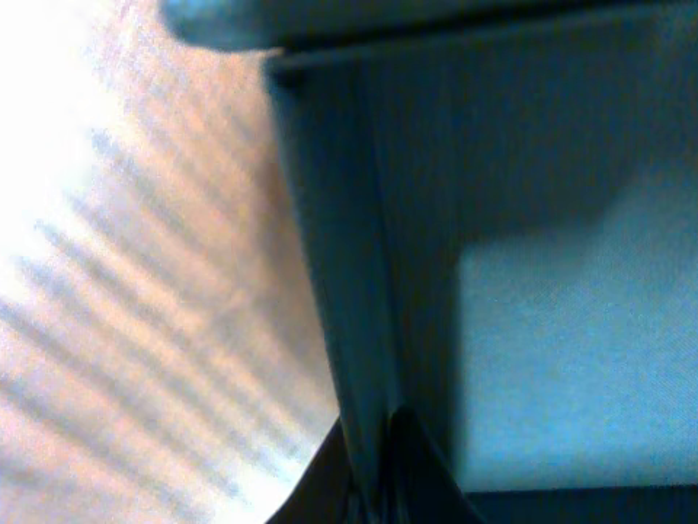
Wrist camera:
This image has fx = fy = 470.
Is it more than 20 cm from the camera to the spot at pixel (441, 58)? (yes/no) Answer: no
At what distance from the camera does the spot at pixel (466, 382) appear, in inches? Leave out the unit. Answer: 5.9
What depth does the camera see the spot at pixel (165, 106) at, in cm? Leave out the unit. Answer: 10.2
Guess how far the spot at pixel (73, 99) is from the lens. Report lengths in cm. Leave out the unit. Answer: 9.7
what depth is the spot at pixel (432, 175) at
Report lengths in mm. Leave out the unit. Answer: 120
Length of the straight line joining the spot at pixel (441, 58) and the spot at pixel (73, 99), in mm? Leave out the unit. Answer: 78
